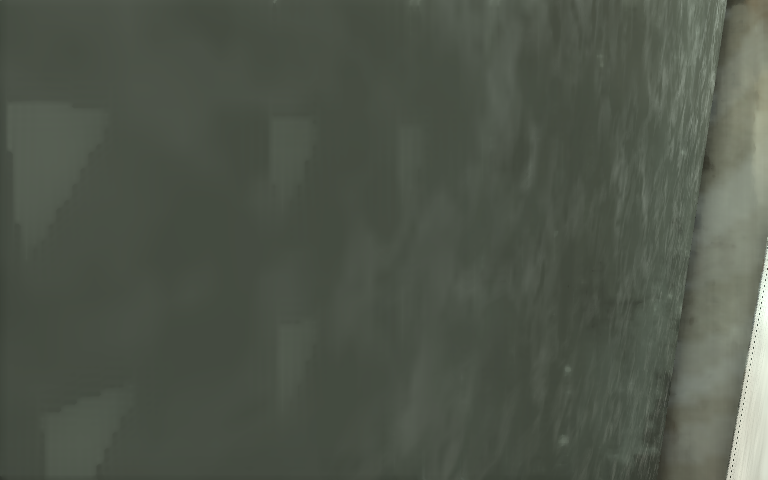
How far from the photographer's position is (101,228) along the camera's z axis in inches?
3.76

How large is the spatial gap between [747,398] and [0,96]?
75.9 cm

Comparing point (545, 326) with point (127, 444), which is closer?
point (127, 444)

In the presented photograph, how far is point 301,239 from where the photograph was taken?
0.14 m

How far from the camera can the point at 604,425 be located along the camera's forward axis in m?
0.53

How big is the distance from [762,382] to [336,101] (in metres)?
0.42

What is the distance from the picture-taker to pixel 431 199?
7.48 inches

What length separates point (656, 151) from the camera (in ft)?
1.83

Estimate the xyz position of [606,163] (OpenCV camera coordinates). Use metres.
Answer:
(0.174, -0.060, 0.391)

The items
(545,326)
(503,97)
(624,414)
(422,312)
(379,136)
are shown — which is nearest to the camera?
(379,136)

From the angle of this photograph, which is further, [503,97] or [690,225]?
[690,225]

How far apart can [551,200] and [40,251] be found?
0.27m

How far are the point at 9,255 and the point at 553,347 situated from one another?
324mm

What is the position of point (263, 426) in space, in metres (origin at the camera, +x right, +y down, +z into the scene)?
(-0.033, 0.051, 0.136)

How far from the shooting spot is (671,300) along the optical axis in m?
0.87

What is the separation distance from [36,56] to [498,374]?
244mm

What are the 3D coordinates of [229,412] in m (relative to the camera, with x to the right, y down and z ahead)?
(-0.039, 0.044, 0.126)

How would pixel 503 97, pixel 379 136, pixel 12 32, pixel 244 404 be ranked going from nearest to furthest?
1. pixel 12 32
2. pixel 244 404
3. pixel 379 136
4. pixel 503 97

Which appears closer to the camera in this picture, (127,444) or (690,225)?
(127,444)

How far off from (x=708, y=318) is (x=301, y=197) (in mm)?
1130

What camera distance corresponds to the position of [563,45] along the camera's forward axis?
0.919 ft

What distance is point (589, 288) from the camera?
0.40m

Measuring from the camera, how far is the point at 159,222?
0.10 metres
